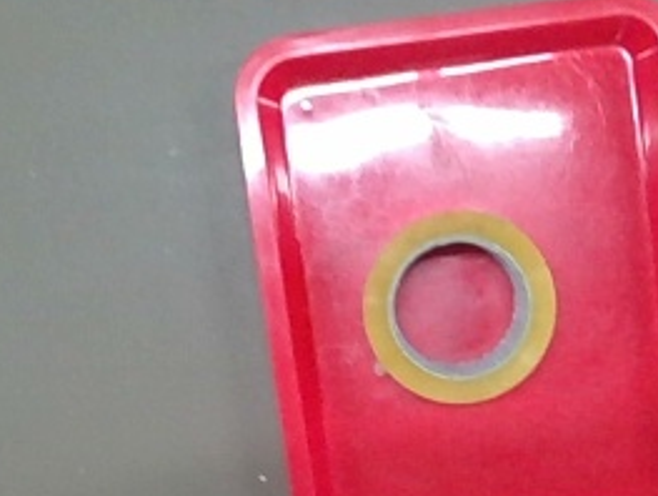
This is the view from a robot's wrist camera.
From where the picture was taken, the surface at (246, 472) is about 614 millimeters away.
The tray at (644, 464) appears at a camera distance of 596 millimeters.
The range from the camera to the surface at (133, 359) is 618 millimeters.
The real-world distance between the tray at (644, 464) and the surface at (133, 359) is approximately 332 millimeters.
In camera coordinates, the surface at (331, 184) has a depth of 610 millimeters.
